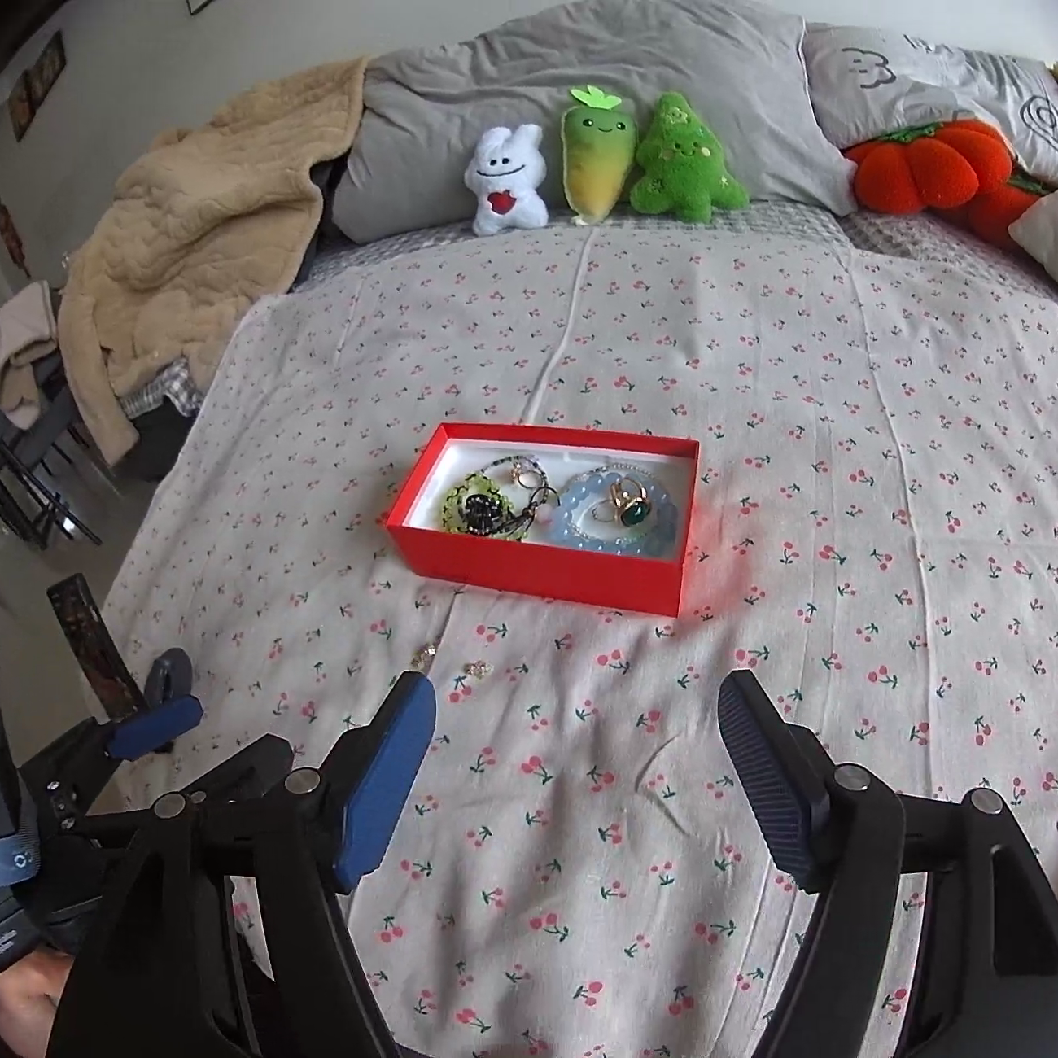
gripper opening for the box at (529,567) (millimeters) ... 111
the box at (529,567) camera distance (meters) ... 0.289
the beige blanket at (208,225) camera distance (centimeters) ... 62.3
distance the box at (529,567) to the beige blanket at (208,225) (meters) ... 1.017
